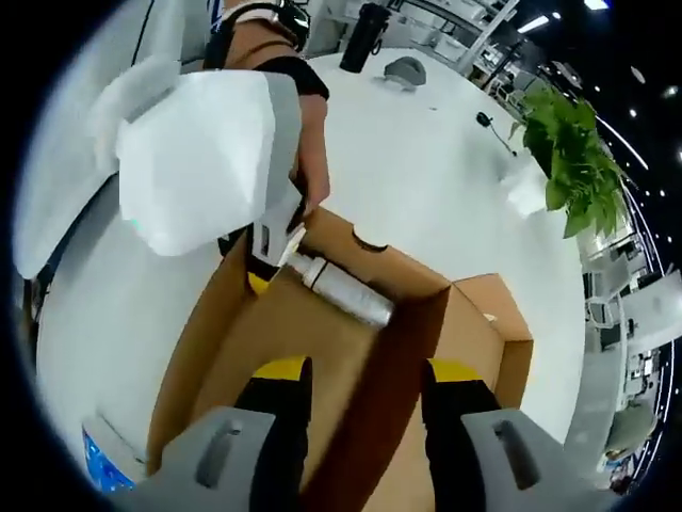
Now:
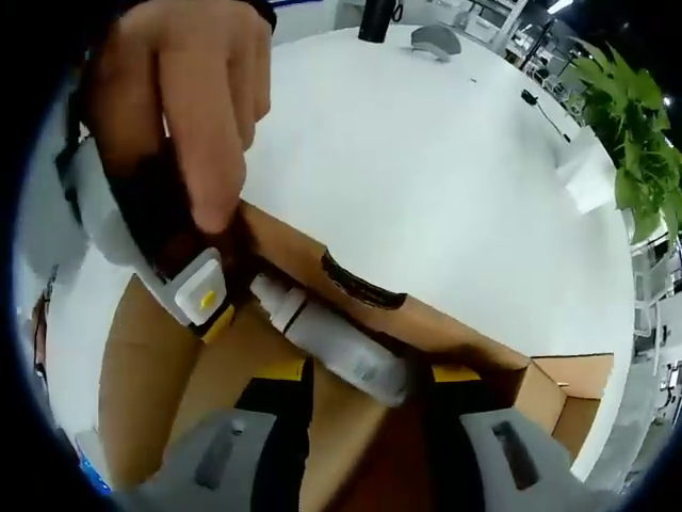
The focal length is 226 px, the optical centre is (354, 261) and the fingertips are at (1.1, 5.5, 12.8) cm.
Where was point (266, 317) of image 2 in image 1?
[299, 277]
